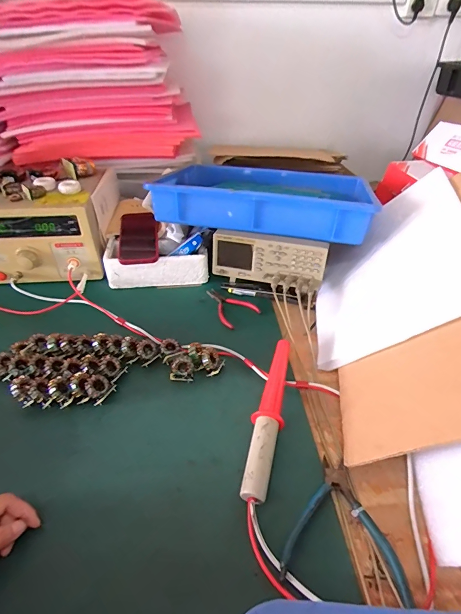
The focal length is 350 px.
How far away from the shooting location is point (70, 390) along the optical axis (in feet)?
1.619

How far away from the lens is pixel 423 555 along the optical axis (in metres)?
0.364

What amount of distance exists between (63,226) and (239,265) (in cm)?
33.6

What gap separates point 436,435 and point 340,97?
1095mm

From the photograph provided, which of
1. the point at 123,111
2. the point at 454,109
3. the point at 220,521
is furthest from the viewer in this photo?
the point at 454,109

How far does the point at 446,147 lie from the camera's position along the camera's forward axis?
844 mm

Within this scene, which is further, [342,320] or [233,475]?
[342,320]

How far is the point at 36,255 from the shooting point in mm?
677

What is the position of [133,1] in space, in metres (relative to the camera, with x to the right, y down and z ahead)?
(-0.176, -0.555, 0.639)

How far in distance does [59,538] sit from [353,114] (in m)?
1.294

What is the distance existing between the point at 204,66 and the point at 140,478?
3.277 ft

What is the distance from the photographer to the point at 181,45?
85.6 cm

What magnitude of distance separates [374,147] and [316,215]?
0.772m

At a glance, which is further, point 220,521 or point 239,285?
point 239,285

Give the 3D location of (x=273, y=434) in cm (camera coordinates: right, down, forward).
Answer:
(5.3, 15.9, 43.8)

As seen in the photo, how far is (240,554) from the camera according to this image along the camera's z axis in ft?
1.234

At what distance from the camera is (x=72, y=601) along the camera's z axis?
0.334 metres

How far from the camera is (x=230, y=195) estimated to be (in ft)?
1.981

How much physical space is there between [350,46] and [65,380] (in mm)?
1148

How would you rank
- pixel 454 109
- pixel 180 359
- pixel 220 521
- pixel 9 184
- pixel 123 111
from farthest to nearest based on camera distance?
pixel 454 109 → pixel 123 111 → pixel 9 184 → pixel 180 359 → pixel 220 521

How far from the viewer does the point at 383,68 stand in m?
1.040

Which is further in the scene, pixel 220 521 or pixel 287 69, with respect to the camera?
pixel 287 69

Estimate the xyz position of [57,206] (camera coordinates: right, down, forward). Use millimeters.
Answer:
(-307, -178, 624)
